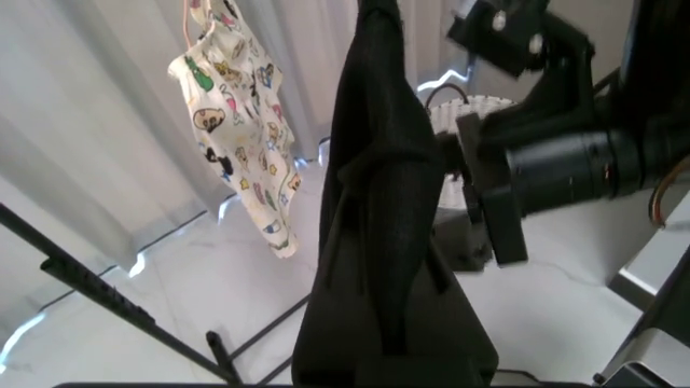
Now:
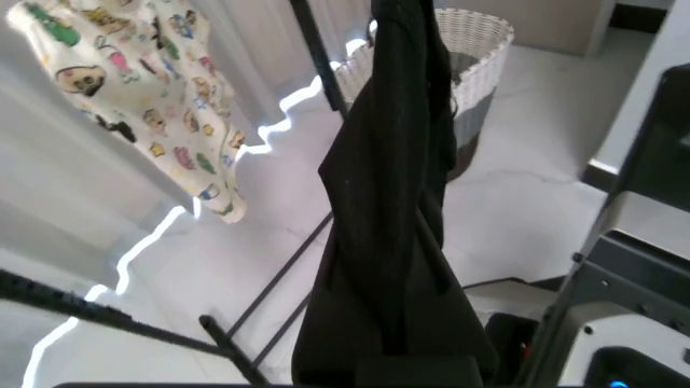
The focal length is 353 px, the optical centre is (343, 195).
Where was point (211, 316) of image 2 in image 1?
[218, 334]
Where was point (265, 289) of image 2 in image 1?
[276, 320]
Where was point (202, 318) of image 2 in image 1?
[209, 334]
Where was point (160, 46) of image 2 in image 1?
[253, 94]
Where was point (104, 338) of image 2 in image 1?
[113, 330]
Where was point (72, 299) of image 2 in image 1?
[114, 294]
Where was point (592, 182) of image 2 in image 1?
[618, 290]
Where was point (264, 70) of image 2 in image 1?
[321, 113]
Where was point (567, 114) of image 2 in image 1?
[603, 217]
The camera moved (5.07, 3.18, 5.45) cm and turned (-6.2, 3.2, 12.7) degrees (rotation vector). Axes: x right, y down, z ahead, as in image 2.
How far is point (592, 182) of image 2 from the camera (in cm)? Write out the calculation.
In image 1: (618, 290)
Lens distortion: small
Corrected for the turn = (618, 290) rotated by (6.2, -3.2, -12.7) degrees = (593, 191)
Parallax in y = 191 - 182 = 9 px, too small to triangulate
Estimated depth ≈ 109.2 cm
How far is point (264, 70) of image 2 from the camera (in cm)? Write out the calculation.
In image 1: (321, 113)
Lens distortion: small
Corrected for the turn = (321, 113) rotated by (6.2, -3.2, -12.7) degrees = (278, 81)
Parallax in x = 278 - 264 = 14 px
Pixels from centre = 278 - 343 = -65 px
Depth = (focal length * move right - pixels from centre * move ahead) / parallax = (353 * 5.07 - (-65) * 5.45) / 14 = (1789.71 - (-354.25)) / 14 = 2143.96 / 14 = 153.1 cm
